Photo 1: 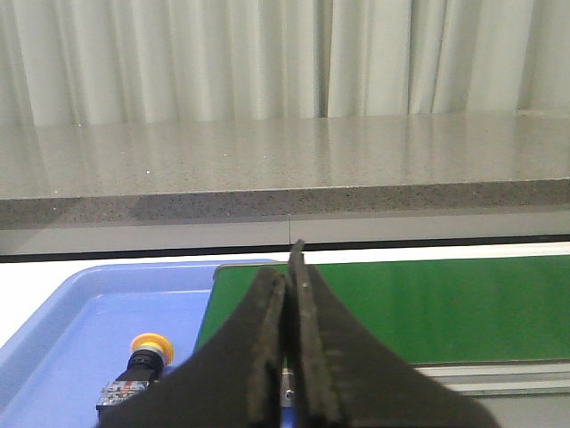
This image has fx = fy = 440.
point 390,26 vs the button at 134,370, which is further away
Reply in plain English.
Point 390,26 is further away.
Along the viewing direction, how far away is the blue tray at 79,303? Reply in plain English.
Somewhere near 505 mm.
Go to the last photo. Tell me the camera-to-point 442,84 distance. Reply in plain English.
It's 1162 mm away.
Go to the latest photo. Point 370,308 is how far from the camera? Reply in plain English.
About 370 mm.
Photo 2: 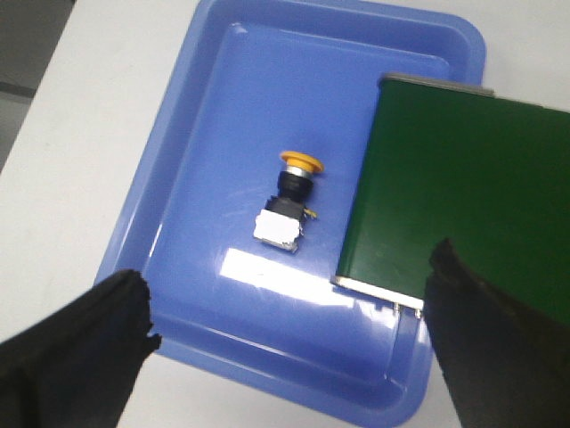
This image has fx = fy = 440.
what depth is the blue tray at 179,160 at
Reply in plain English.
The blue tray at 179,160 sits about 396 mm away.
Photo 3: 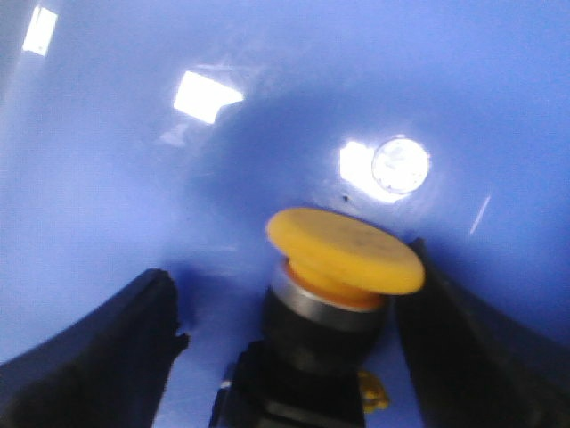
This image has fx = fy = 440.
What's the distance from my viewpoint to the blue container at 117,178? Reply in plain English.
I'd estimate 125 mm.
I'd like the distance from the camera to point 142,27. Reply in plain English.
121 mm.
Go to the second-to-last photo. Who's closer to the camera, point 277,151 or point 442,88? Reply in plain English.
Point 442,88 is closer.
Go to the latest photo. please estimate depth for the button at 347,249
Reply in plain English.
Maybe 100 mm.
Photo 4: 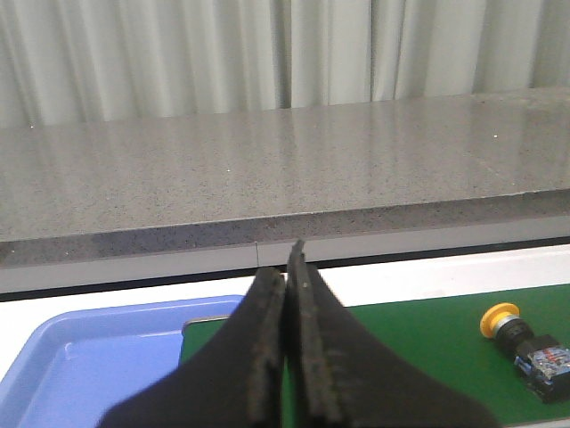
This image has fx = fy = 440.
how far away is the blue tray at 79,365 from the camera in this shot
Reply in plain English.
It's about 500 mm away.
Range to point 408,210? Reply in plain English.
The depth is 610 mm.
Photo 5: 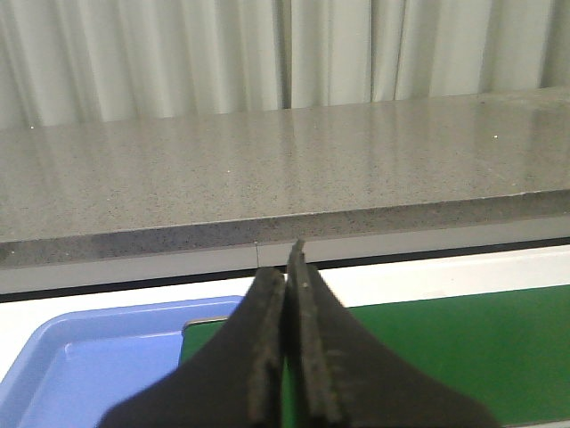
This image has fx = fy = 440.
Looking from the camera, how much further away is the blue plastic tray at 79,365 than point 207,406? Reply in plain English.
That's about 439 mm.
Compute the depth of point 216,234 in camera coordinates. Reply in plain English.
It's roughly 606 mm from the lens.
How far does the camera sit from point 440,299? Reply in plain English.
About 455 mm.
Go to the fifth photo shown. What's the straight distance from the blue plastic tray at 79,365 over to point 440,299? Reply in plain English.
approx 406 mm
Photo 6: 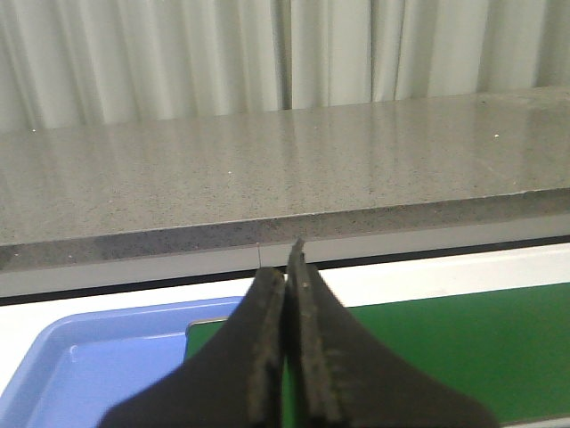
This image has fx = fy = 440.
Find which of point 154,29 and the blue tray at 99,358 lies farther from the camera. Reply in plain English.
Point 154,29.
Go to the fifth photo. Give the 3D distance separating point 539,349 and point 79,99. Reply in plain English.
roughly 1169 mm
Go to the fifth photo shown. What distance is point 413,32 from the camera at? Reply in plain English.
1116 mm, roughly.
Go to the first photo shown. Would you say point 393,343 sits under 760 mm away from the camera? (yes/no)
yes
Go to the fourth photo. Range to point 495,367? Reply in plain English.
The depth is 371 mm.
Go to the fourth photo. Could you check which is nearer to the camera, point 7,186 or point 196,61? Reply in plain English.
It looks like point 7,186 is nearer.
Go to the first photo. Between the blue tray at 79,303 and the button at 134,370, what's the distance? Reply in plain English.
approx 186 mm
